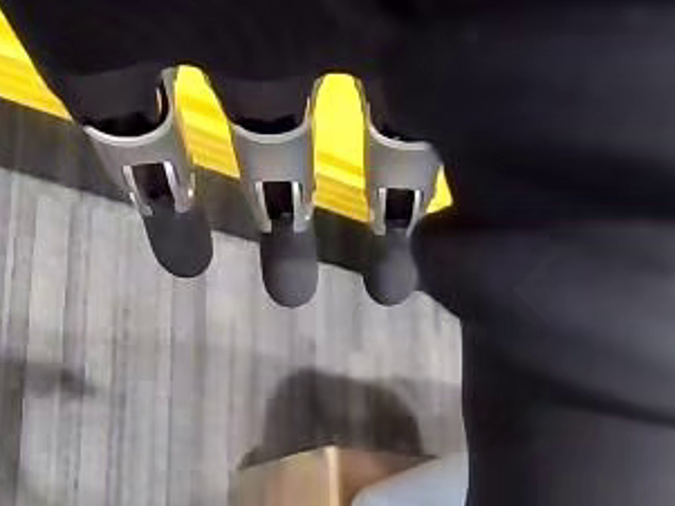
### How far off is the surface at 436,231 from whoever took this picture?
72 millimetres

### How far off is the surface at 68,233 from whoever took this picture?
659 millimetres

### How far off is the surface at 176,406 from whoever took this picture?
641 millimetres

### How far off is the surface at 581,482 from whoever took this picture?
67 millimetres

